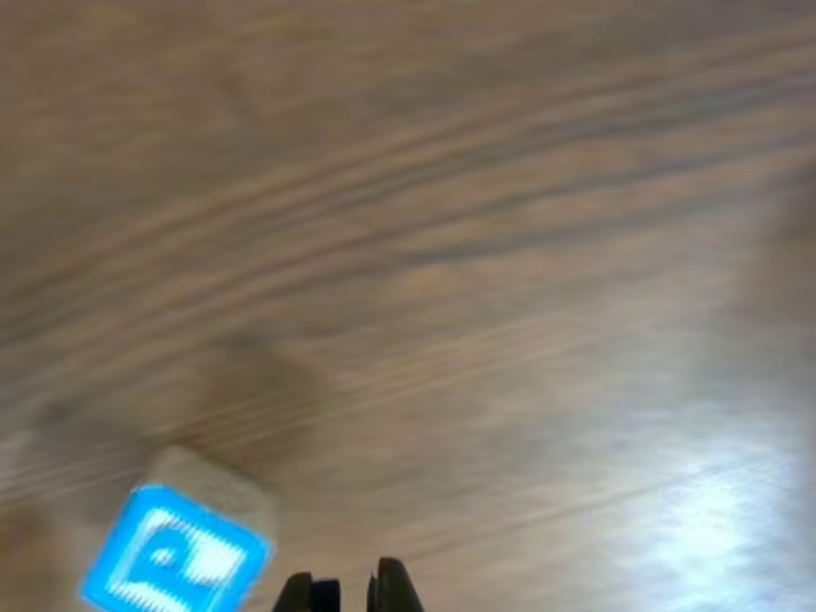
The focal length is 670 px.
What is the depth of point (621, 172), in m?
0.16
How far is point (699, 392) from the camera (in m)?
0.17
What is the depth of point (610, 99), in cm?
15.9
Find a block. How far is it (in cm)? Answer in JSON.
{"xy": [188, 549], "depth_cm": 13.9}
